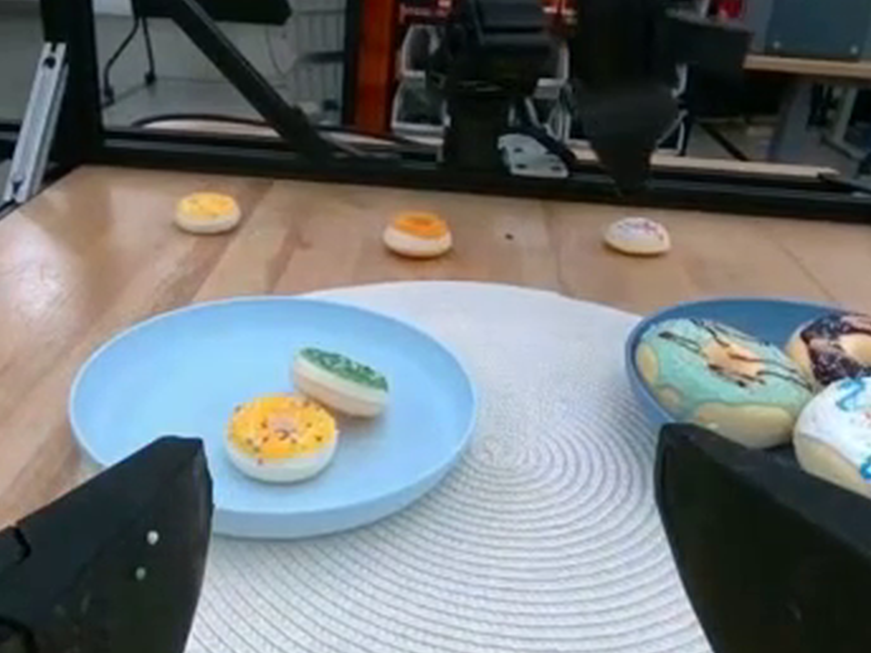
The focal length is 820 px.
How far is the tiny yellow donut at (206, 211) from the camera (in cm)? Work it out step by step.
Real span ≈ 4.9 cm
Edges: (175, 213), (239, 213)
Apparent span = 239 - 175 = 64 px
Depth = focal length × real span / apparent span = 820 × 4.9 / 64 = 62.8 cm
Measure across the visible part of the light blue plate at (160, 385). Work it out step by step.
Real span ≈ 17.5 cm
Edges: (72, 418), (474, 418)
Apparent span = 474 - 72 = 402 px
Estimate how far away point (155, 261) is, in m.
0.56
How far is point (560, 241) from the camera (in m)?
0.62
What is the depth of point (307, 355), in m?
0.38
